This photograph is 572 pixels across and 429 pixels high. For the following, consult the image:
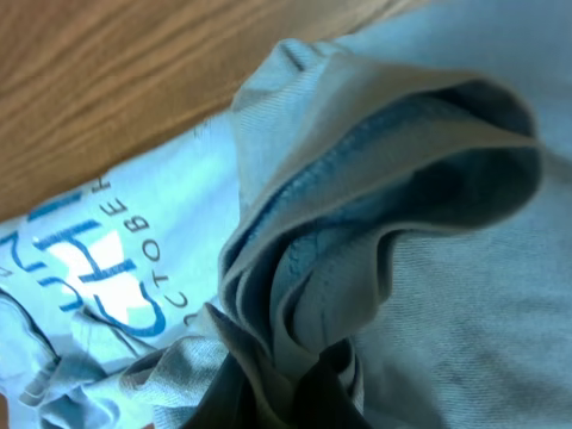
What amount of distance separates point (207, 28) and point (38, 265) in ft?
0.658

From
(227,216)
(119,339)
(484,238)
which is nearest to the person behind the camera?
(484,238)

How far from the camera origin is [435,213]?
0.155m

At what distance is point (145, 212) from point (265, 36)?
0.114m

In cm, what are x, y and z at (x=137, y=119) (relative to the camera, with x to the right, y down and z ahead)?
(-8.0, -5.1, 20.5)

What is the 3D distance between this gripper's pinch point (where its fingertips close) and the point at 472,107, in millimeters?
112

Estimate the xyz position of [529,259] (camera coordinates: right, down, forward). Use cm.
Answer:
(9.8, 1.8, 15.7)

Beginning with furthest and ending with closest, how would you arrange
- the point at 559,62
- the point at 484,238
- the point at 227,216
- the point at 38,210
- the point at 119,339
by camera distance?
the point at 119,339 > the point at 38,210 > the point at 227,216 > the point at 484,238 > the point at 559,62

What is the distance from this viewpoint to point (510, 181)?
14.9 cm

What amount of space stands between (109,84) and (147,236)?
87 millimetres

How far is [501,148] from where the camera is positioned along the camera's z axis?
14.5cm

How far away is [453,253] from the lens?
0.162 m

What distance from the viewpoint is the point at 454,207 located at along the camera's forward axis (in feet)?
0.512

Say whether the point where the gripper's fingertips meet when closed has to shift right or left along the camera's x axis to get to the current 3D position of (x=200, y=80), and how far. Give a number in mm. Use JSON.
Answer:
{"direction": "left", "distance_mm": 38}

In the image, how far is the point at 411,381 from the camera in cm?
17.5

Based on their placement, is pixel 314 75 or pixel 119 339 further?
pixel 119 339

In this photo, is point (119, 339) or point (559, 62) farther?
point (119, 339)

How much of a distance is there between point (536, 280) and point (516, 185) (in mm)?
42

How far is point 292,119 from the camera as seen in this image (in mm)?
160

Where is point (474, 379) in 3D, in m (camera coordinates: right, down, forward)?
(0.082, 0.072, 0.170)

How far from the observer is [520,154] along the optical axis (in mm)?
145

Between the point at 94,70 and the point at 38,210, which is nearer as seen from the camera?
the point at 94,70

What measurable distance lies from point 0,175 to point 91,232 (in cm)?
9.7

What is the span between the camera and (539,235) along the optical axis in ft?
0.504

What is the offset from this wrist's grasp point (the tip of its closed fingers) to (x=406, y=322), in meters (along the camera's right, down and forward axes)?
(0.056, 0.013, 0.077)

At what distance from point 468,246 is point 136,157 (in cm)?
16.8

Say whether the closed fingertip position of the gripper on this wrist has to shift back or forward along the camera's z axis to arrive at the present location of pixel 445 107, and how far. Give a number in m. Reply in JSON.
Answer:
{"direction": "forward", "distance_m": 0.045}
